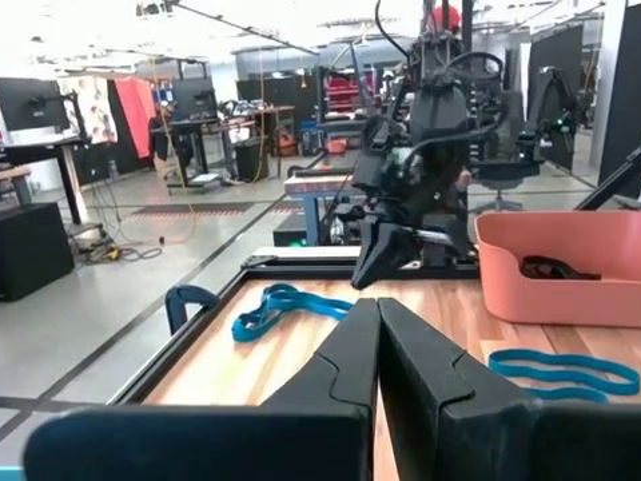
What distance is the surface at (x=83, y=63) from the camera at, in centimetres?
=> 512.4 centimetres
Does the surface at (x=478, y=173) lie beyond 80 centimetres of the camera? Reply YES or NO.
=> YES
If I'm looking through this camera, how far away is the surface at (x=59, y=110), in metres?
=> 3.845 metres
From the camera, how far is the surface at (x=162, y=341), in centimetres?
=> 246.0 centimetres
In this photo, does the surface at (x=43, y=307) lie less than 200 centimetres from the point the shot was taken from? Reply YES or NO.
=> NO
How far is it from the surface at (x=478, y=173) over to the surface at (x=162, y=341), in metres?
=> 1.904 metres
